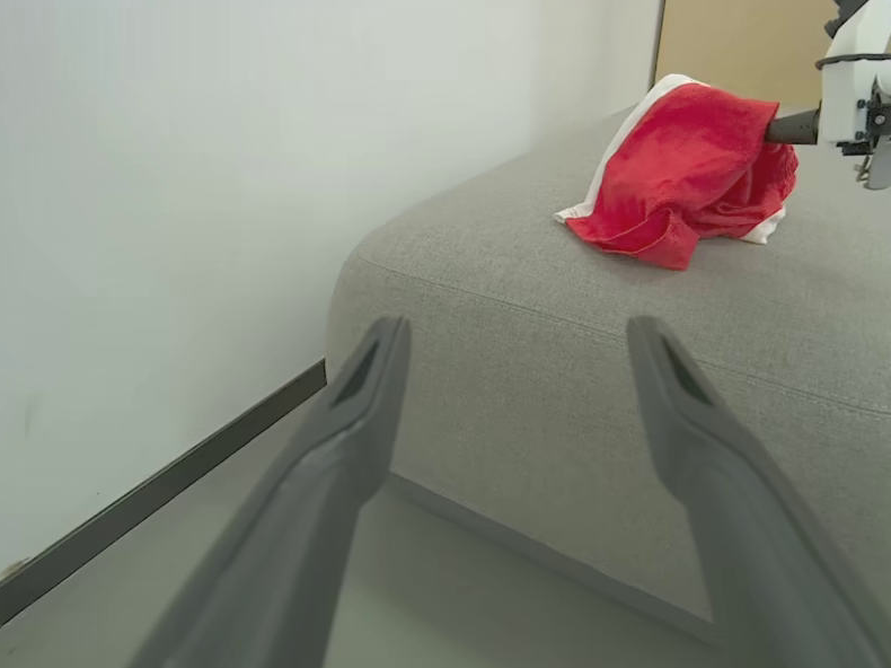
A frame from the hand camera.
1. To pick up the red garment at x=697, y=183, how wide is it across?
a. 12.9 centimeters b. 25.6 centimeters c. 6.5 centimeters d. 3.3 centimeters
a
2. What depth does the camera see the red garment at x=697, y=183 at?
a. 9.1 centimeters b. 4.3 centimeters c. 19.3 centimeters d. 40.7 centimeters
d
